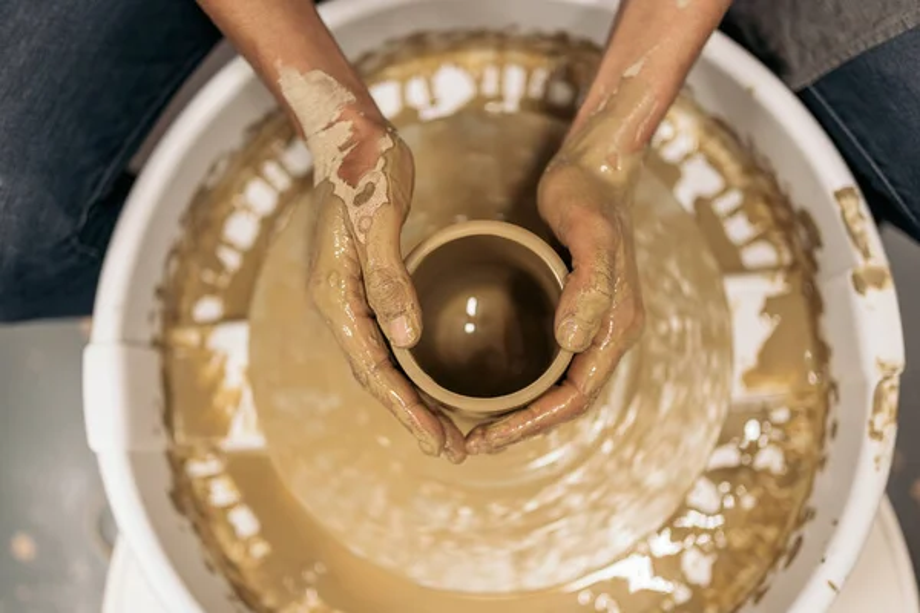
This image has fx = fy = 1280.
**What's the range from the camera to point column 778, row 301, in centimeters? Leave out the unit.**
84

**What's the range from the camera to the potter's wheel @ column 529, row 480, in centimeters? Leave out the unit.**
81

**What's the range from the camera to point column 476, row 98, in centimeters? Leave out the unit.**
87

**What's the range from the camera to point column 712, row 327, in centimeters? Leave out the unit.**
83

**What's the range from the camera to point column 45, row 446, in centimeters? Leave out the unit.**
103

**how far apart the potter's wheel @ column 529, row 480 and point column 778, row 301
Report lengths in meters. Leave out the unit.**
0.20

